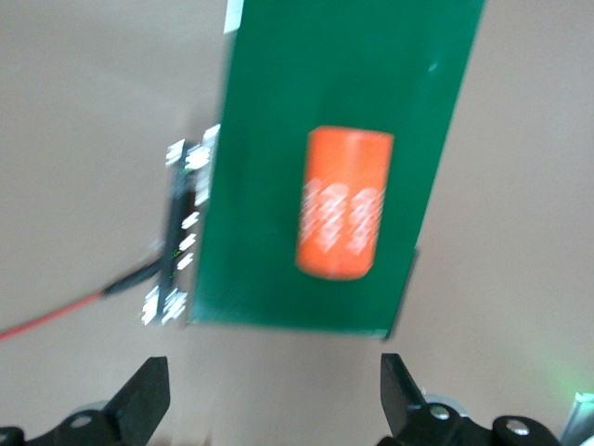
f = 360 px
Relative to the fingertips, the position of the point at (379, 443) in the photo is lower.
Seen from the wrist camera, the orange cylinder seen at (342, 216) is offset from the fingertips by 3.4 centimetres right.
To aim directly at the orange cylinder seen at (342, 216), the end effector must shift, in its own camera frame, up.
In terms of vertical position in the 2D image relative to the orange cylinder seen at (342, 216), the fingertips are further down.
